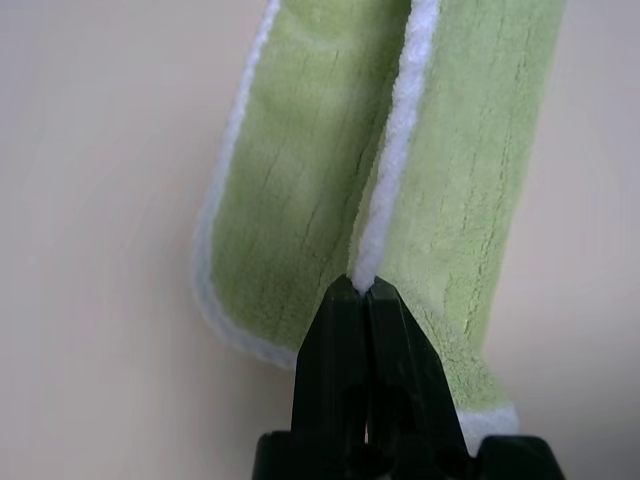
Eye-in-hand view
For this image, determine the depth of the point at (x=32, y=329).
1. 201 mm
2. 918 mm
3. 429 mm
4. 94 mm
1
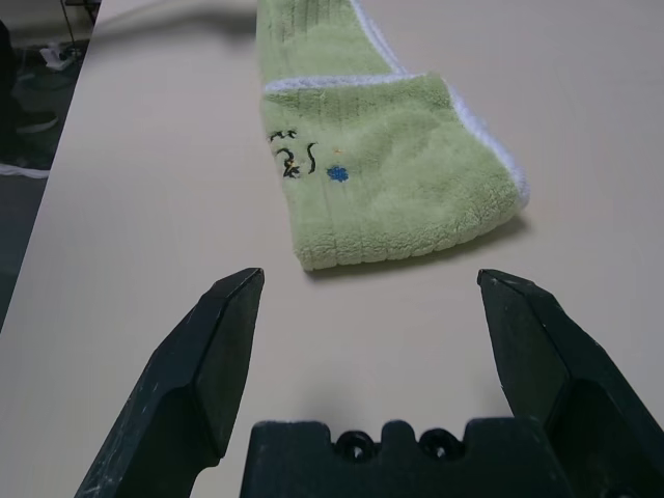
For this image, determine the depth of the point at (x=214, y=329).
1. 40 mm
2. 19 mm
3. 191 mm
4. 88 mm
4
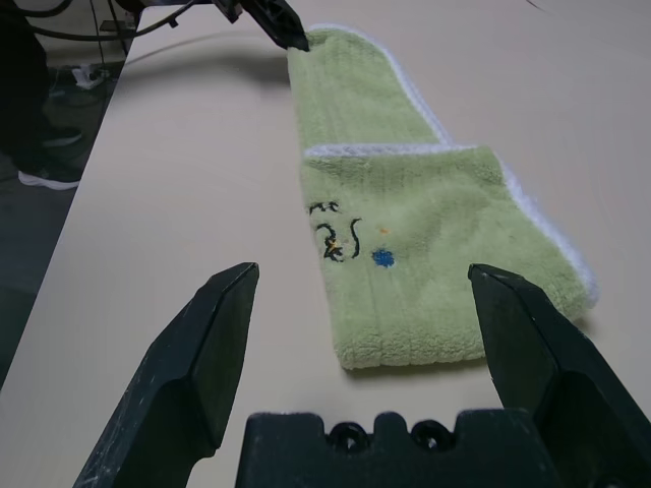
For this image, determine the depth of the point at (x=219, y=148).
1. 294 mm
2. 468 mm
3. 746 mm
1
